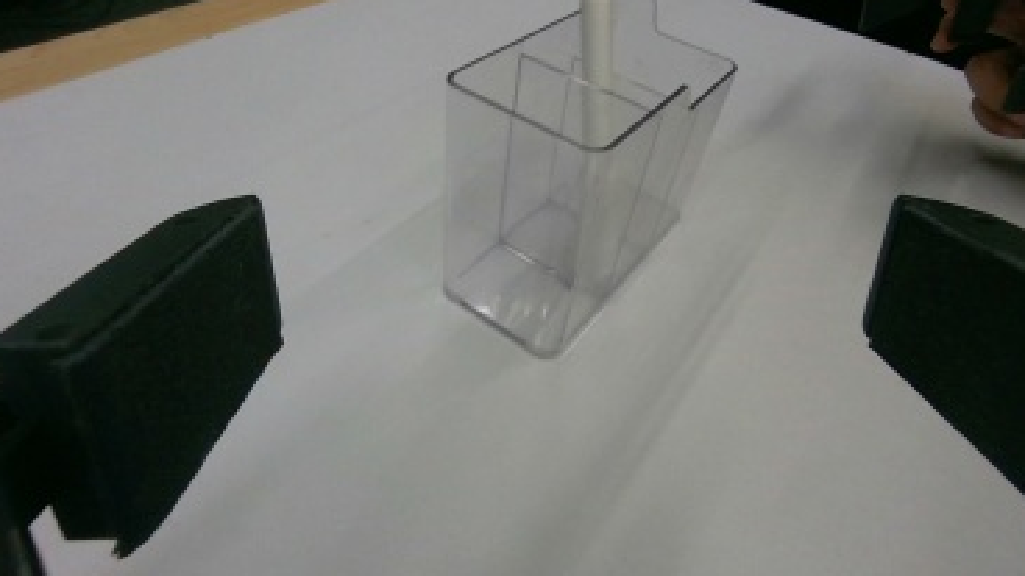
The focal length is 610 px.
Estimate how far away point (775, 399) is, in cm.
24.4
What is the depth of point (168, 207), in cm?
29.1
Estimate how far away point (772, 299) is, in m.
0.29
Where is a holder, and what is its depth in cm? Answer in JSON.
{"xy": [577, 193], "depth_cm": 19.1}
